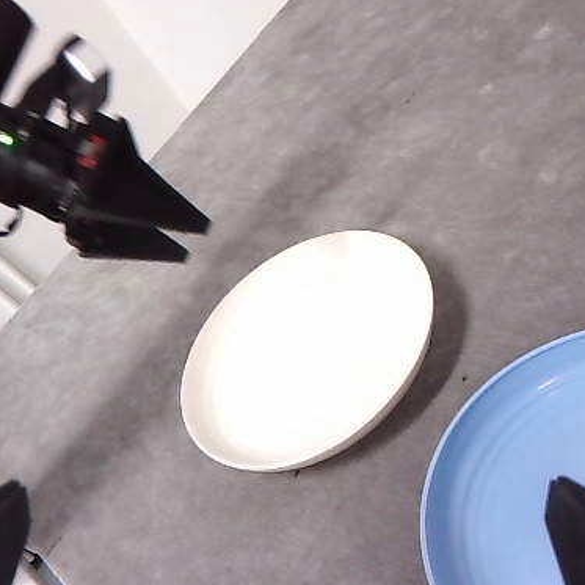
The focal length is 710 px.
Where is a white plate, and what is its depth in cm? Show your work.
Location: (314, 345)
Edges: (201, 449), (416, 254)
Apparent size = √((416 − 201)² + (449 − 254)²) = 290 px
Real size ≈ 19.5 cm
Distance from the camera = focal length × real size / apparent size = 710 × 19.5 / 290 = 47.7 cm
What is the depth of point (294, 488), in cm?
45.0
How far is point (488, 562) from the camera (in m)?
0.35
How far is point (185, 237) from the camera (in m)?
0.71
